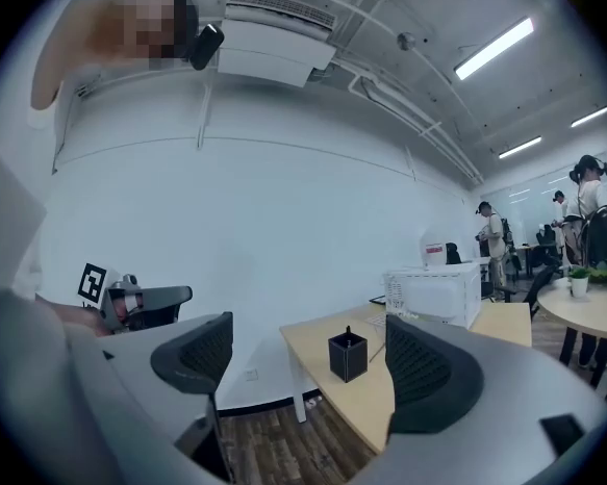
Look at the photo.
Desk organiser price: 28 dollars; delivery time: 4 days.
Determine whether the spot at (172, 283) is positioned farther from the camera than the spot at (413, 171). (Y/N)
N.

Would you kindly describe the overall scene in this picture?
This is a wide-angle view of an indoor room with white walls, a dark wood-look floor and bright ceiling lights. A gripper's two dark jaws are in the foreground, in front of a light wooden table with a small black box and a larger white box on it. On the right, several people are standing near other furniture, and a round table holds a plant in a white pot.

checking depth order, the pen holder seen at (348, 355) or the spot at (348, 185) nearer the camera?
pen holder seen at (348, 355)

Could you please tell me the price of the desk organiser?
28 dollars

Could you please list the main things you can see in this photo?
Gripper, tables, black box, white box, plant, people, ceiling lights

